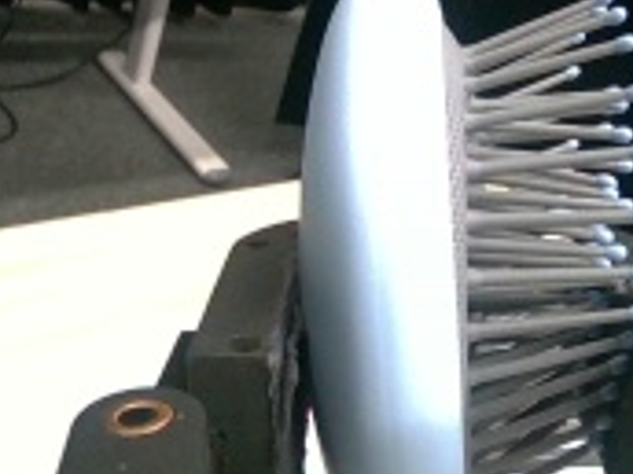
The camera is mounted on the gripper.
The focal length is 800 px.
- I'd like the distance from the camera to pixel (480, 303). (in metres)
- 0.09 m from the camera.
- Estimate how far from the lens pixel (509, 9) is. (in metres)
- The depth is 1.41 m.
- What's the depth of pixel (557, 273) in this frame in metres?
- I'd say 0.09 m.
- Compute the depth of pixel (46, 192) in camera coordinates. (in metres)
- That's 1.45 m.
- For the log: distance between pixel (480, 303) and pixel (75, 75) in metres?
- Somewhere around 1.82 m.
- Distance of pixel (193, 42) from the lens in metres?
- That's 2.10 m.
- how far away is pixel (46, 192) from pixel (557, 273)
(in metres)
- approx 1.46 m
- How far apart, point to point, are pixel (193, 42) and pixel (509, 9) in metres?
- Somewhere around 0.96 m.
